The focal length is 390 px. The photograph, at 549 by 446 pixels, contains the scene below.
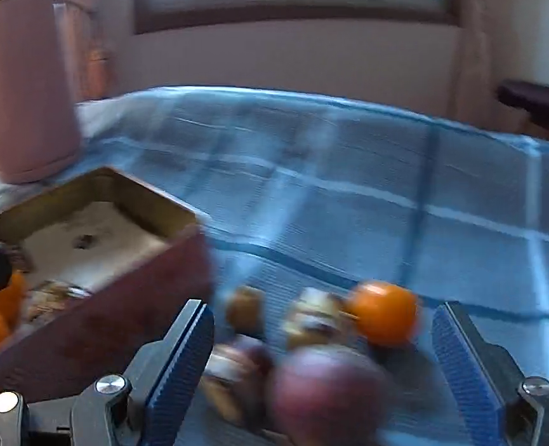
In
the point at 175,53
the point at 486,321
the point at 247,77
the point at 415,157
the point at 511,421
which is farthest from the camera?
the point at 247,77

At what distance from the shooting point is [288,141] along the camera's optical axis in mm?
379

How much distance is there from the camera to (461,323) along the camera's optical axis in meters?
0.094

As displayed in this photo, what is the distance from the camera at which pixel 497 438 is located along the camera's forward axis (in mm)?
60

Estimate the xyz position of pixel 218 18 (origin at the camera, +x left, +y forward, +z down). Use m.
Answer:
(0.201, 1.154, -0.669)

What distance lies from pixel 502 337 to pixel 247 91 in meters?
0.368

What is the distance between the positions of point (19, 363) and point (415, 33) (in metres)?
2.031

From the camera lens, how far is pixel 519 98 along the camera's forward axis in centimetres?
154.2

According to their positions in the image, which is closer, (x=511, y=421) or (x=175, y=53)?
(x=511, y=421)

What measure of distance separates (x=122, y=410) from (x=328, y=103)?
0.371 meters

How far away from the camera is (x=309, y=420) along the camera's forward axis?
135mm

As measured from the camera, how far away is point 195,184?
1.192 feet

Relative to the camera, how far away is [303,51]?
1.404 metres

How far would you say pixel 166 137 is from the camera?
0.420 metres

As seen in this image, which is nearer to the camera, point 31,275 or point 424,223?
point 31,275

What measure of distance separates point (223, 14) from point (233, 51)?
0.136 m

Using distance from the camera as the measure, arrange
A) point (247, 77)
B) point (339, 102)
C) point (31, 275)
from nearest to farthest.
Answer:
point (31, 275), point (339, 102), point (247, 77)

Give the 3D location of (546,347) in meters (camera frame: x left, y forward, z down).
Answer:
(-0.157, 0.180, 0.076)

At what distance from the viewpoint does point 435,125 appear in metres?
0.350

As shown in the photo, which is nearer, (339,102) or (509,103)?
(339,102)

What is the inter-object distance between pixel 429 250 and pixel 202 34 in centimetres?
114.2

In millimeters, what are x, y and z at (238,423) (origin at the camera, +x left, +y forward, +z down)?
(19, 165, 93)

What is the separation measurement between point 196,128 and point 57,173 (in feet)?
0.591
